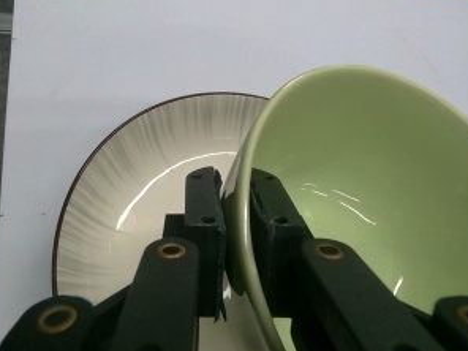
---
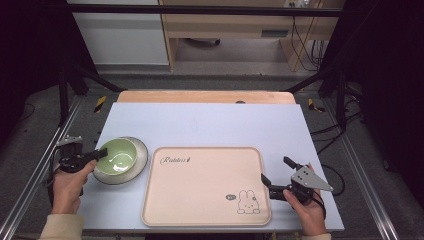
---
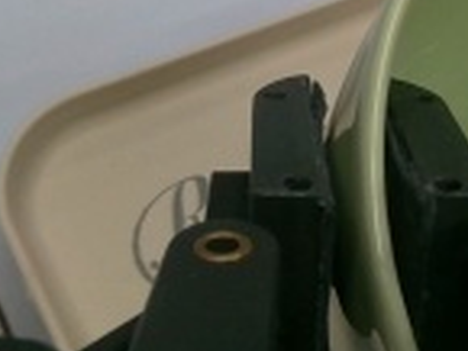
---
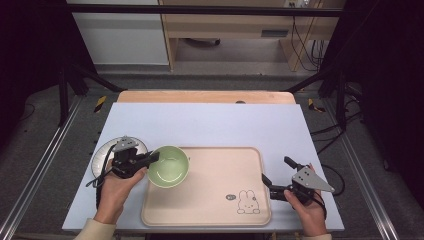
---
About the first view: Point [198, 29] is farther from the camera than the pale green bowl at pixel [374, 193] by 12.1 centimeters.
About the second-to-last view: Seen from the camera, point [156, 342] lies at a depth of 6.1 centimeters.
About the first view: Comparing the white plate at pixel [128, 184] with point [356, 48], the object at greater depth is point [356, 48].
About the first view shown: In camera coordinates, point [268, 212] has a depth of 8.2 centimeters.
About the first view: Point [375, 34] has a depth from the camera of 35.3 centimeters.
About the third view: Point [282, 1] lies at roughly 26.5 centimeters from the camera.
